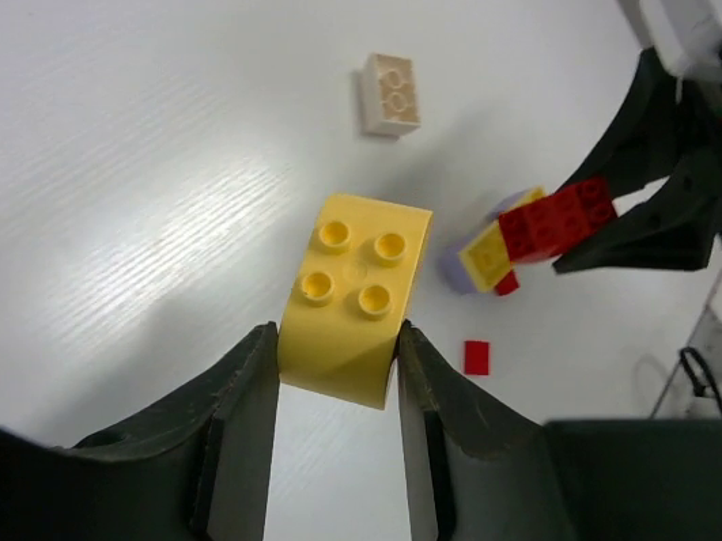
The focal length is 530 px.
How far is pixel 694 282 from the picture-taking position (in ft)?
1.80

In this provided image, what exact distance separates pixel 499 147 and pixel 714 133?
212 millimetres

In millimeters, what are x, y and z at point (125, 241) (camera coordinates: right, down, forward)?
(-119, -15, 270)

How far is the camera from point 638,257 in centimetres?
29.8

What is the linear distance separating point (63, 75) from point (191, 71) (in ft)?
0.21

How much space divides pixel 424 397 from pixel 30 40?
10.87 inches

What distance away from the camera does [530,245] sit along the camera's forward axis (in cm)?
30.6

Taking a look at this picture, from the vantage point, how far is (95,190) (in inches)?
10.47

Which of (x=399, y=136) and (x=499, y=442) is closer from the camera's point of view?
(x=499, y=442)

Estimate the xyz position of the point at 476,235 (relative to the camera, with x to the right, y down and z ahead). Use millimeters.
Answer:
(81, -24, 374)

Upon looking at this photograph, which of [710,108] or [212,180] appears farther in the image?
[212,180]

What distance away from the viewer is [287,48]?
1.096ft

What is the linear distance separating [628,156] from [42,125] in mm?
303

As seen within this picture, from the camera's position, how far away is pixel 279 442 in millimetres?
298

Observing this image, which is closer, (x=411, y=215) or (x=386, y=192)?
(x=411, y=215)

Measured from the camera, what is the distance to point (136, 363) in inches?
10.44

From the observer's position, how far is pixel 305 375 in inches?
5.60
